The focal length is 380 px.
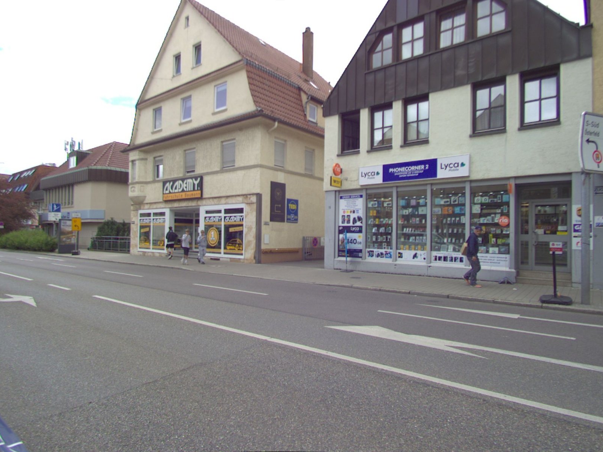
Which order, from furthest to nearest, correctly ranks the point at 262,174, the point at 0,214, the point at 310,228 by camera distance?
the point at 0,214, the point at 310,228, the point at 262,174

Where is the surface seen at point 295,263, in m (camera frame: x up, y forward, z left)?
(-1.91, 19.58, 0.32)

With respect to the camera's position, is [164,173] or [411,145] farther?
[164,173]

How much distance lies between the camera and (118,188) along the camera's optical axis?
38.6 meters

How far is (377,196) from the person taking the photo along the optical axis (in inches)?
615

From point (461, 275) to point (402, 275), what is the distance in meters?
2.64

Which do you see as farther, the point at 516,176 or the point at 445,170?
the point at 445,170

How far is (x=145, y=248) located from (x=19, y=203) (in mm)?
30374

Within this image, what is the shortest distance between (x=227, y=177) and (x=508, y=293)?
14.0 meters

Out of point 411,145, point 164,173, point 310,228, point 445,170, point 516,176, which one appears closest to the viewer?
point 516,176

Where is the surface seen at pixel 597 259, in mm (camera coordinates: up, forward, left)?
(-865, 10492, -7909)

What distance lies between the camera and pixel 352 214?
49.9 ft

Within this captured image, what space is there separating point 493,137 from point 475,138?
525mm

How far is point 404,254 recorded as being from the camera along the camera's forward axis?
545 inches

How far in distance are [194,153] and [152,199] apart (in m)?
4.88

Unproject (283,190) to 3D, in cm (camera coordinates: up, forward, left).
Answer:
(182, 1956, 92)

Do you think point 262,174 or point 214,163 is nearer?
point 262,174

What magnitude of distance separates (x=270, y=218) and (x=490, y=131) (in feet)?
33.9

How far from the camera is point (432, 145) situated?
43.2 ft

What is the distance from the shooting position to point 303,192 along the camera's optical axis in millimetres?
21016

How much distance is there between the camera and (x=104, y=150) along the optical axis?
41.1m

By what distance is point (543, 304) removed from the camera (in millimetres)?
8383

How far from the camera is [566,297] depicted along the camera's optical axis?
8558 mm
